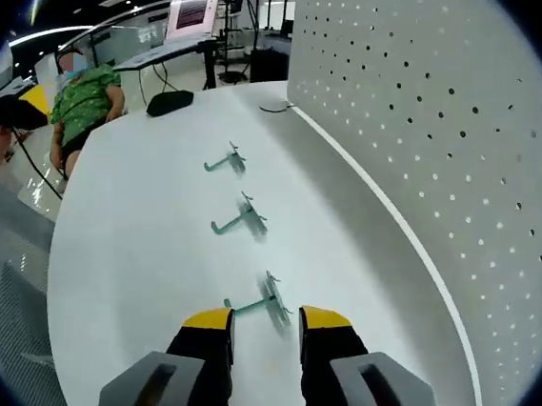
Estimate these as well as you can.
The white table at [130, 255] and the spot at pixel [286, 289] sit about 15 centimetres from each other.
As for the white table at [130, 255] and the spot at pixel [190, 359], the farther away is the white table at [130, 255].
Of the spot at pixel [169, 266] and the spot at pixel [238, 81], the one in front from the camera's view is the spot at pixel [169, 266].
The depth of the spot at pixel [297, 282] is 15 centimetres.
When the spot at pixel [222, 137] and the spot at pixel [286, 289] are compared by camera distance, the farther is the spot at pixel [222, 137].
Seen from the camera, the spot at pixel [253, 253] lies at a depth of 17 centimetres.
